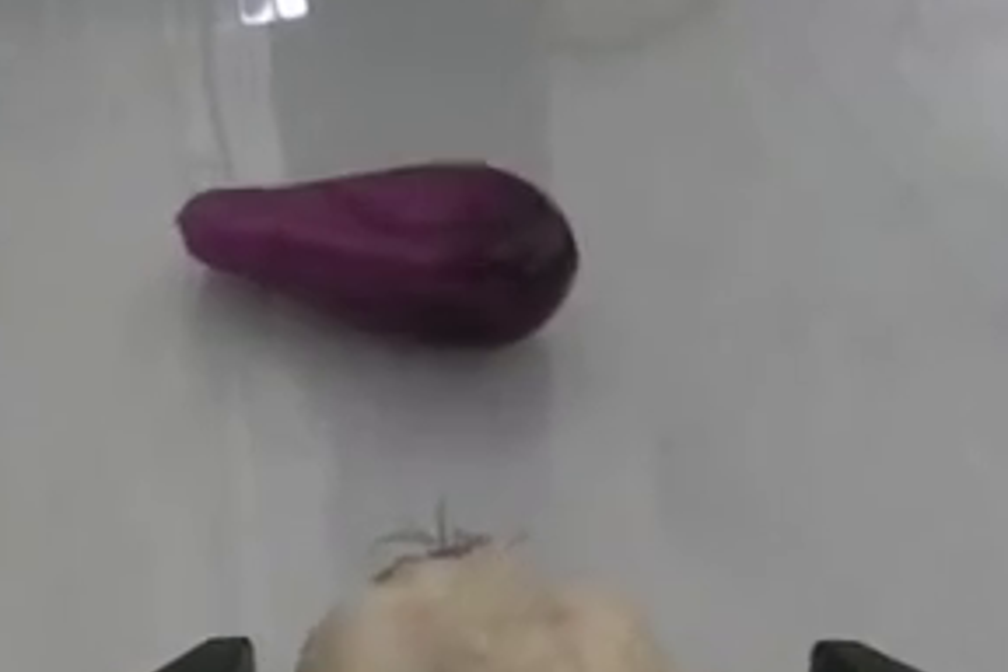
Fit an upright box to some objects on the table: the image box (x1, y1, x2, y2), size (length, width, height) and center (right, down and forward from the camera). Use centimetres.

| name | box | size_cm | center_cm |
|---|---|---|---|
| purple eggplant | [178, 164, 578, 346] | [5.4, 1.6, 2.0] | [-1.8, -0.9, 15.7] |

